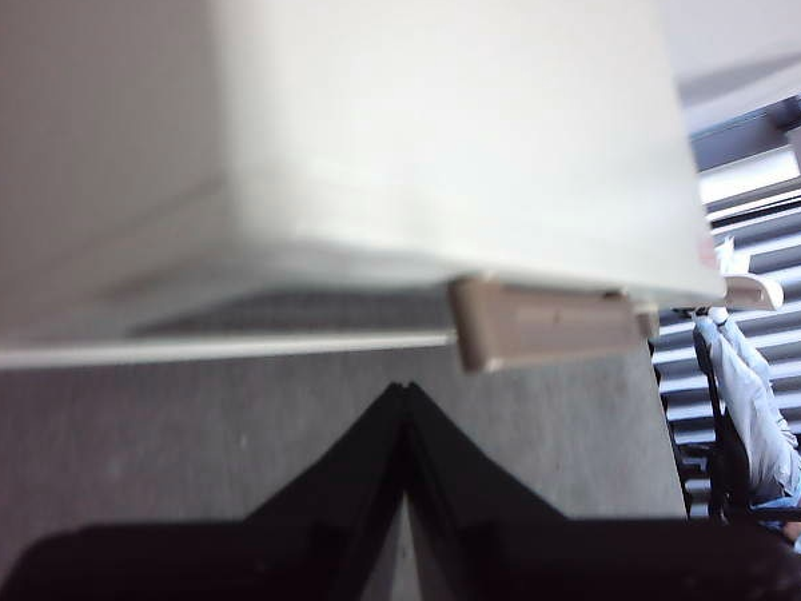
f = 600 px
### Give the straight-line distance between the bar handle @ <546, 333> and the tool tip.
approximately 8.4 centimeters

